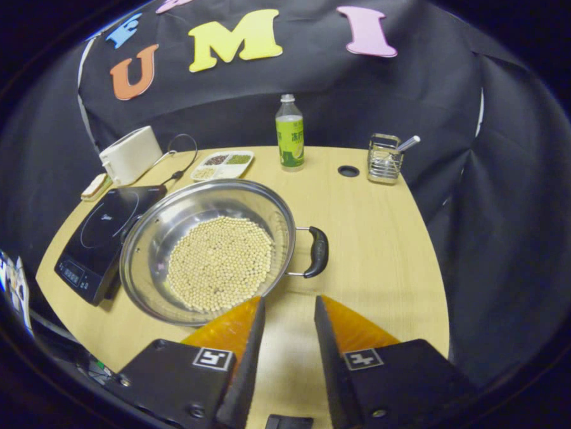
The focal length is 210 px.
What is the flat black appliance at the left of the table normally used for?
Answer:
Heating pots and pans to cook food.
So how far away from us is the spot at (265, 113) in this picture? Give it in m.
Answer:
0.658m
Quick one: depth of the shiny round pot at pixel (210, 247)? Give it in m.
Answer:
0.317m
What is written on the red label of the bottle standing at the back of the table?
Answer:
The bottle's label is green, not red.
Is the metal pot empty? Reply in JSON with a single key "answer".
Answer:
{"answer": "no"}
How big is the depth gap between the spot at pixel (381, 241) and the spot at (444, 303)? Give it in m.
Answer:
0.108m
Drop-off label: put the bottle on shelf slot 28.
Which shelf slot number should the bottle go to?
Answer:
Slot 28
